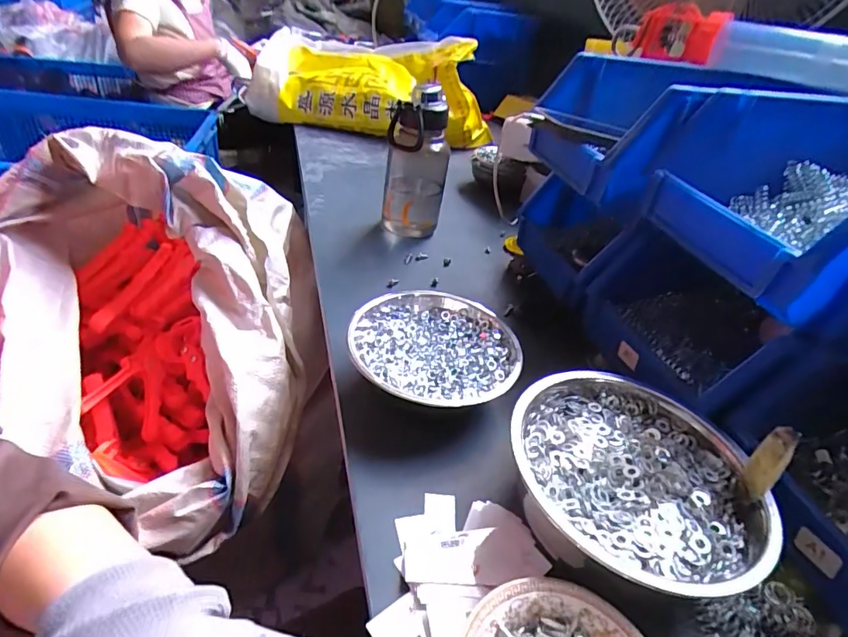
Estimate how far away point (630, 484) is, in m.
0.336
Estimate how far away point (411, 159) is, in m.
0.676
